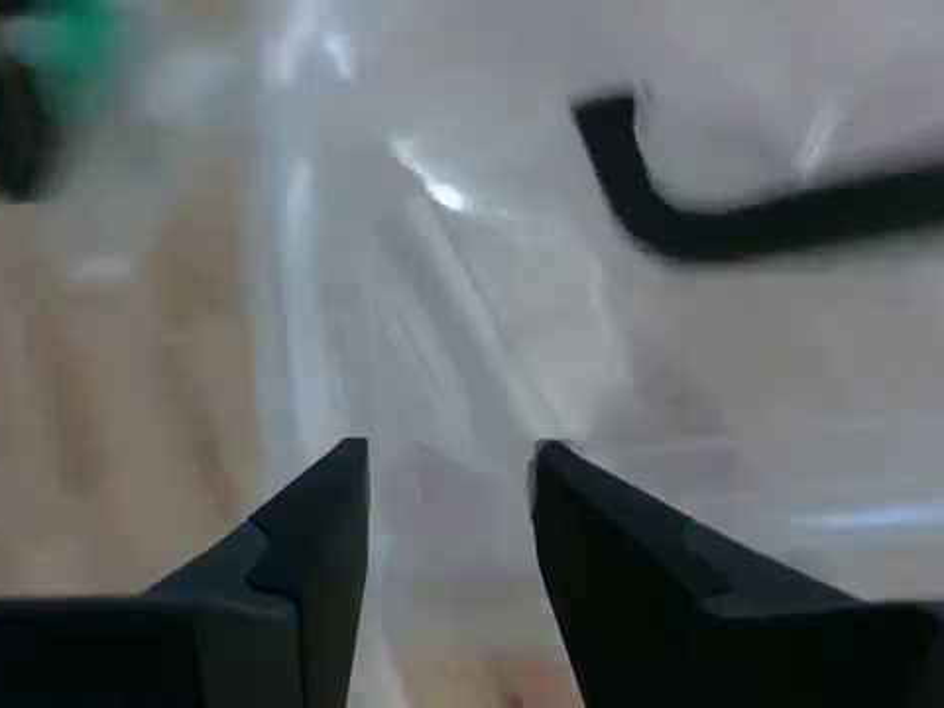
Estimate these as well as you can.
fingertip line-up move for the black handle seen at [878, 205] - Right by 166 mm / up by 27 mm
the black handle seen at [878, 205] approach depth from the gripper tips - 140 mm
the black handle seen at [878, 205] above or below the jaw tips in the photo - Above
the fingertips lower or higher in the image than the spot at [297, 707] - Higher
